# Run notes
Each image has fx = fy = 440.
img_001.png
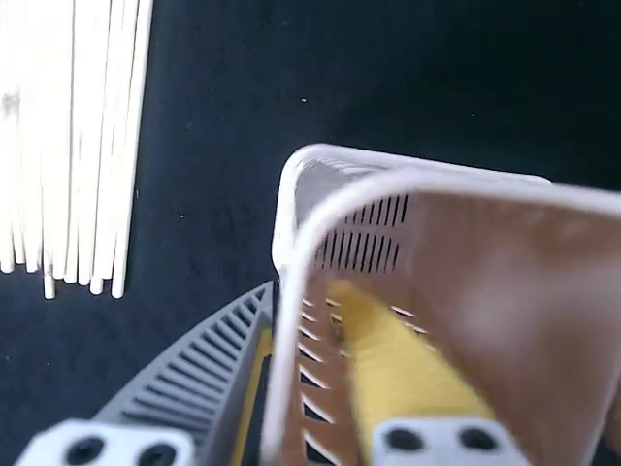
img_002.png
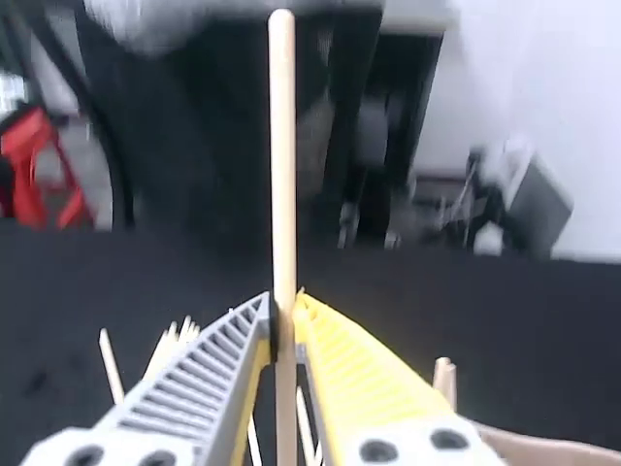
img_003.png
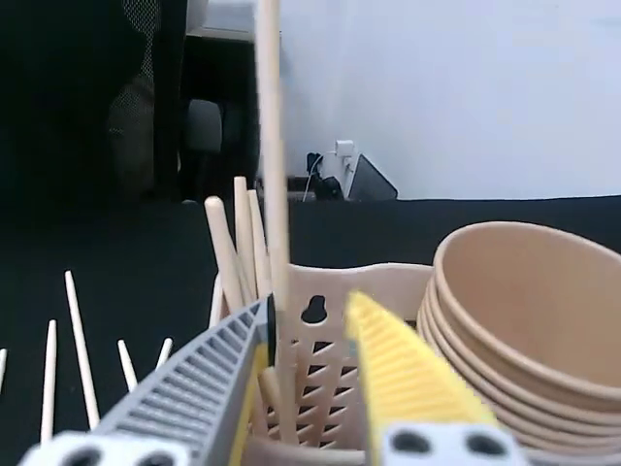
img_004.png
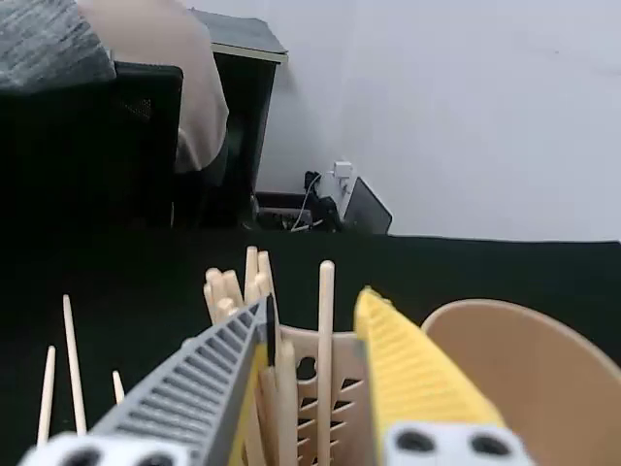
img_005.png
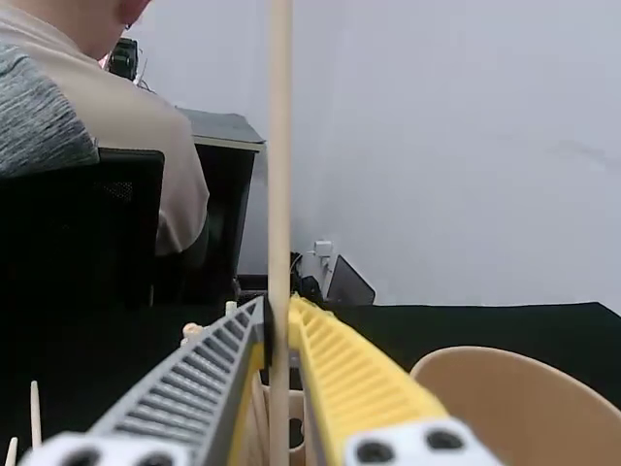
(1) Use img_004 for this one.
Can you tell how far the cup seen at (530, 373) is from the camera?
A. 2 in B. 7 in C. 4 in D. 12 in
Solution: B. 7 in
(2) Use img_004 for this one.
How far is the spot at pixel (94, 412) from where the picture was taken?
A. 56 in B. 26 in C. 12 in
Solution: C. 12 in
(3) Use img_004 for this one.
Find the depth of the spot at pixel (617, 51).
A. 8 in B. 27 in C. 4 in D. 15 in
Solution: B. 27 in
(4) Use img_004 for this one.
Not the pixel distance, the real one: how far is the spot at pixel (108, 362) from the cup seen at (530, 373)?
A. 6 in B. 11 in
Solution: B. 11 in
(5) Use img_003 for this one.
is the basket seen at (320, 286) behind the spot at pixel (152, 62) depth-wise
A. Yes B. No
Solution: B. No
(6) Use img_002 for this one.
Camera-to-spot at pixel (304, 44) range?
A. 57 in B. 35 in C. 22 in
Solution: C. 22 in
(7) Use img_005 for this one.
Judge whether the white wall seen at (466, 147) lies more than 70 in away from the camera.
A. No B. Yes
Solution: A. No
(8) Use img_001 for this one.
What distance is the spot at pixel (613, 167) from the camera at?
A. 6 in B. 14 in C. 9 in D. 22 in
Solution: C. 9 in
